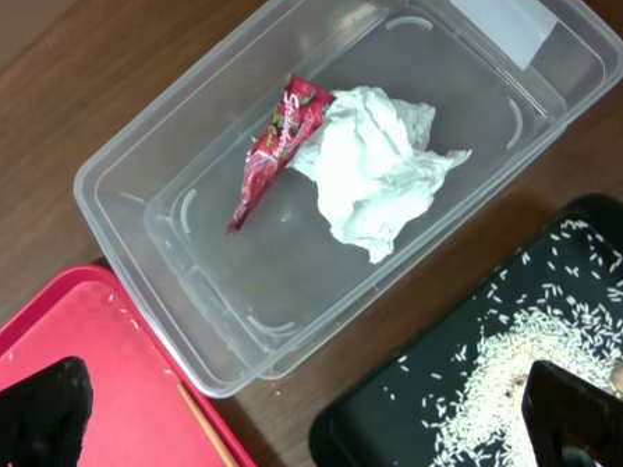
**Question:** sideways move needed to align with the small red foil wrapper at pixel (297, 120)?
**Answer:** left: 0.4 inches

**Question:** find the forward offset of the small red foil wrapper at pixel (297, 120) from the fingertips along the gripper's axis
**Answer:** 11.1 inches

